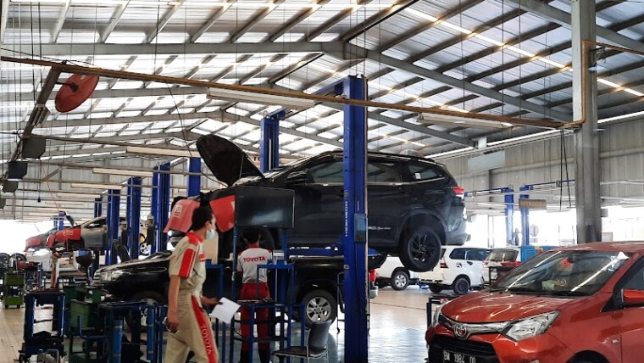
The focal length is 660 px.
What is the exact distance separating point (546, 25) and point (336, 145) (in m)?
11.1

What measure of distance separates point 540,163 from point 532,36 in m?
9.96

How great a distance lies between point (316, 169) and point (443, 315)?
13.4 ft

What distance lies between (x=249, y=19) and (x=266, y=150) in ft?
10.3

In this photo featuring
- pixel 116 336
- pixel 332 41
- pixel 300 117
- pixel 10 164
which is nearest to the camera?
pixel 116 336

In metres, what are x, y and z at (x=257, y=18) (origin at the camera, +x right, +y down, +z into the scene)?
(-1.26, -3.17, 12.88)

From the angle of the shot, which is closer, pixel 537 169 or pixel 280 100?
pixel 280 100

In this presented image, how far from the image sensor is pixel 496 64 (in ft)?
52.5

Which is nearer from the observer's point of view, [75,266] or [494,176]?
[75,266]

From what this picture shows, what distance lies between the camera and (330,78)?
1789 cm

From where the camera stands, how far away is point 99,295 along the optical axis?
6090mm

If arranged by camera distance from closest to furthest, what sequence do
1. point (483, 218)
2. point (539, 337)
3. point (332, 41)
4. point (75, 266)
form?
1. point (539, 337)
2. point (332, 41)
3. point (75, 266)
4. point (483, 218)

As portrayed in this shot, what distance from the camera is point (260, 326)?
7281 millimetres

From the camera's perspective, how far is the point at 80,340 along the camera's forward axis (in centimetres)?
881

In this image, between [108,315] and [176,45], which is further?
[176,45]

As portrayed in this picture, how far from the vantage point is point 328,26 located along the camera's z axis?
567 inches

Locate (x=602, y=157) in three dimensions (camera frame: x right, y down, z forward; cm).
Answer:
(895, -77, 2109)

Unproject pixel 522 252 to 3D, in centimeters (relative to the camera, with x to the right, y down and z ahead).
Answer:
(487, 172, 1608)

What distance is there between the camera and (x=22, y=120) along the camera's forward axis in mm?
17688

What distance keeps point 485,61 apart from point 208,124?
12088 millimetres

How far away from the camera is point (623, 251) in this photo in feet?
17.5

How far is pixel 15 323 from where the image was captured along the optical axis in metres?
11.5

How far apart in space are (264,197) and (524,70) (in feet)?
36.0
